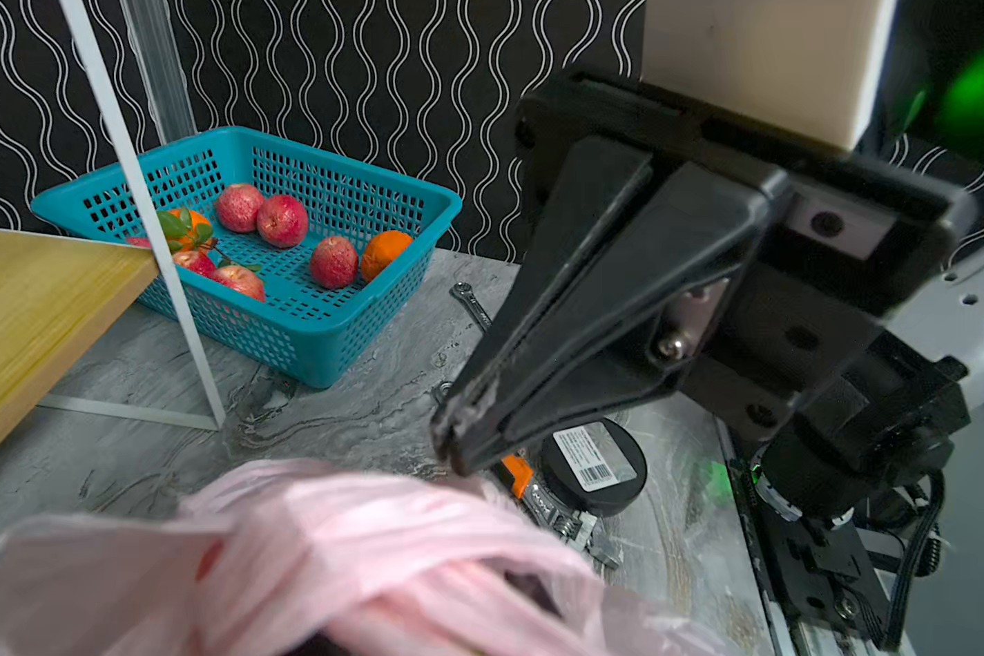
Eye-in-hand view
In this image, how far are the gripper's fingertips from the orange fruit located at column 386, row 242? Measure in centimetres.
43.9 cm

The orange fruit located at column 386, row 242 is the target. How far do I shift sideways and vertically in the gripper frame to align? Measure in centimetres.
4.9 cm to the left and 6.2 cm down

